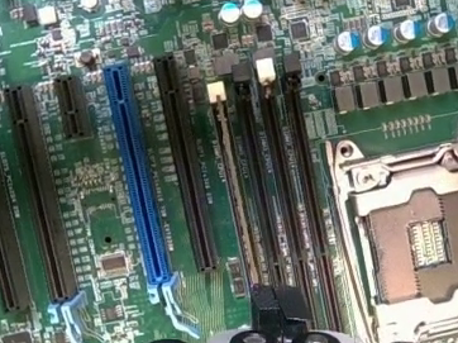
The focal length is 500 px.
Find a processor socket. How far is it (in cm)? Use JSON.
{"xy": [427, 233], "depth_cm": 21.6}
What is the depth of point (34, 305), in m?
0.212
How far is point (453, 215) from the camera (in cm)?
21.5
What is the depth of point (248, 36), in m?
0.209
